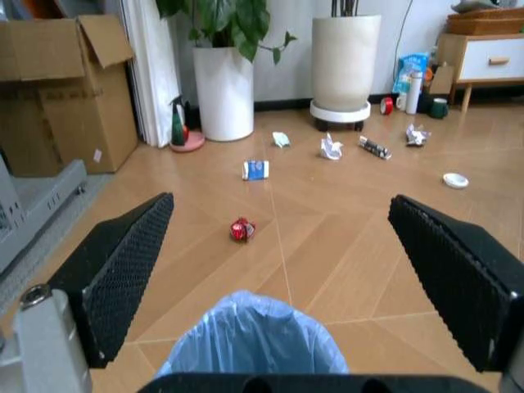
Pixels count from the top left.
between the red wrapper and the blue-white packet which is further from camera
the blue-white packet
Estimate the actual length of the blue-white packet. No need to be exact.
~5 in
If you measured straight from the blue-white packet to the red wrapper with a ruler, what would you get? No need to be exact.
~15 in
